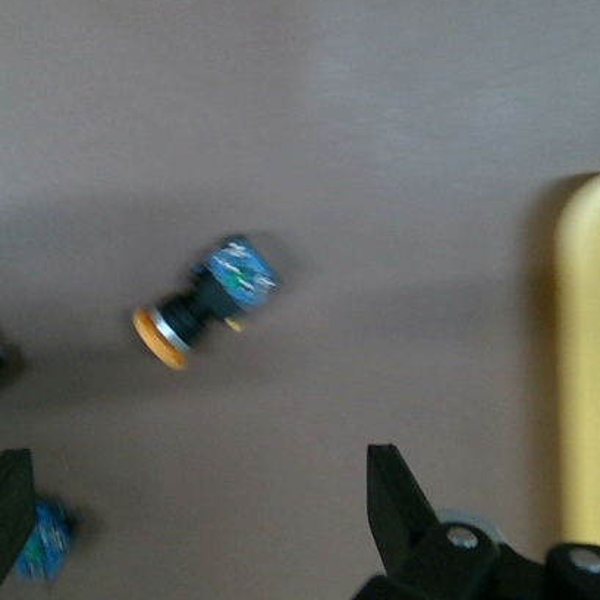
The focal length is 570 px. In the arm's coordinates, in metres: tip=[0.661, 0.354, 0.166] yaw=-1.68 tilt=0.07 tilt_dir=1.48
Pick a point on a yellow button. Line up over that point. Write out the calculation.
Yellow button: at (206, 295)
Where the gripper would land: (236, 320)
Error right in the image ≈ -0.015 m
Error up in the image ≈ 0.018 m
Image right, in the arm's axes = (cos(yaw), sin(yaw)) = (cos(-1.68), sin(-1.68)) = (-0.109, -0.994)
Image up, in the arm's axes = (-sin(yaw), cos(yaw)) = (0.994, -0.109)
Move = error right * image right + error up * image up = -0.015 * (-0.109, -0.994) + 0.018 * (0.994, -0.109) = (0.020, 0.013) m
Goal = tip + move = (0.661, 0.354) + (0.020, 0.013) = (0.681, 0.367) m
Distance to move = sqrt(0.020^2 + 0.013^2) = 0.024 m
Lined up already (within 0.02 m)? 0.024 >= 0.02, so no
